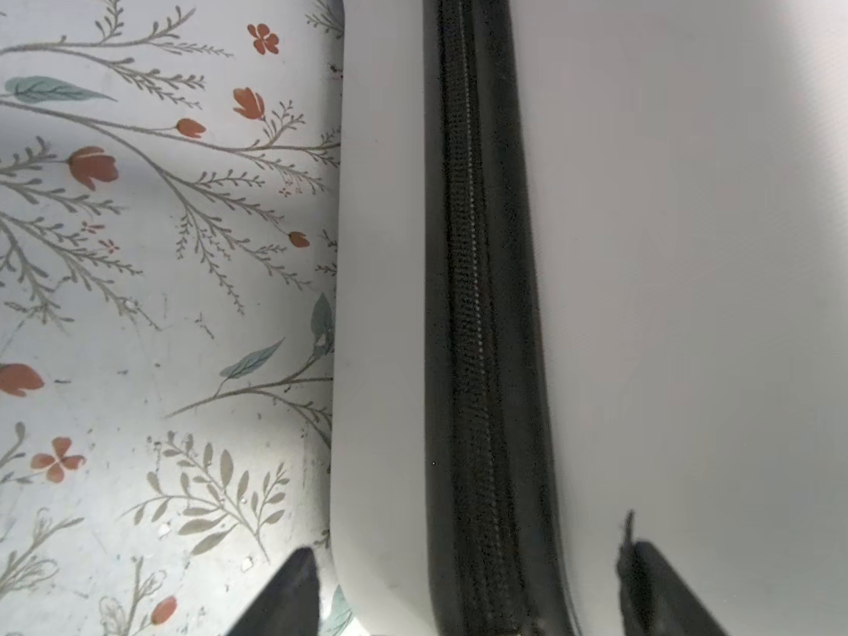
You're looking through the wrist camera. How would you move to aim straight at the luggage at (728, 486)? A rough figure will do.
Right: 0.05 m, up: 0.01 m
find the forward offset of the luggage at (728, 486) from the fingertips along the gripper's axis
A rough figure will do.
0.01 m
